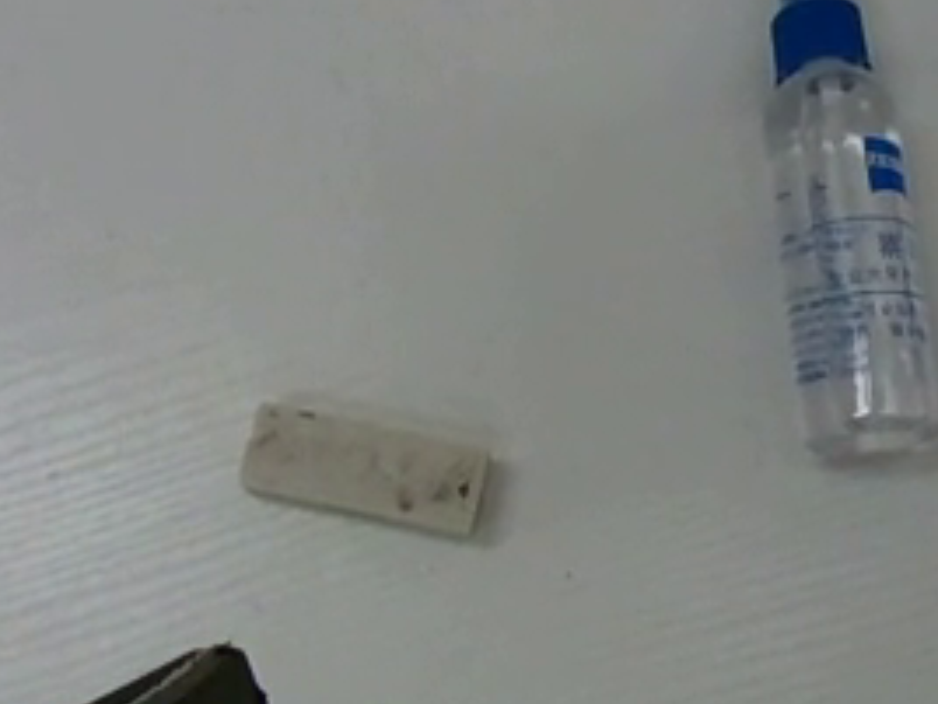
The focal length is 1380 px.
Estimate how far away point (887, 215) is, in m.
0.309
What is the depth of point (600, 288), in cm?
32.9
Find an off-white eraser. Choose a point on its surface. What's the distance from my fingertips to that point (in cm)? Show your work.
Where the fingertips would meet: pixel (653, 685), depth ~ 14.9 cm
Off-white eraser: pixel (320, 460), depth ~ 31.0 cm
Forward = object depth - fingertip depth = 31.0 - 14.9 = 16.1 cm
Right of the fingertips ~ -7.5 cm
Down from the fingertips ~ -2.8 cm
Straight-line distance = sqrt(forward**2 + right**2 + down**2) = sqrt(16.1**2 + (-7.5)**2 + (-2.8)**2) = 18.0 cm
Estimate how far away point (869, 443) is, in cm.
31.5
